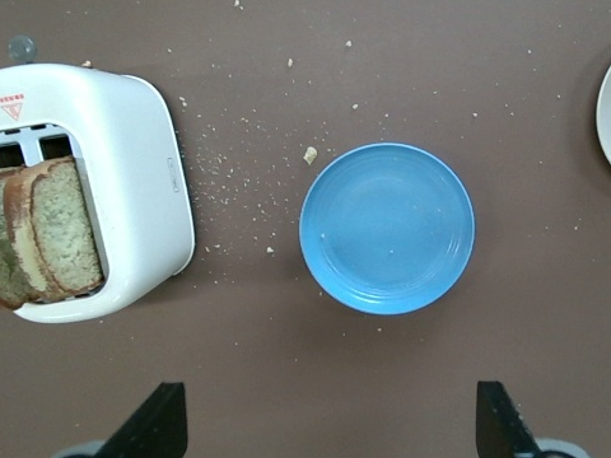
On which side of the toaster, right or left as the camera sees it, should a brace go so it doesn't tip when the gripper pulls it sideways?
Right
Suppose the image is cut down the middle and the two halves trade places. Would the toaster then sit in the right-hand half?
Yes
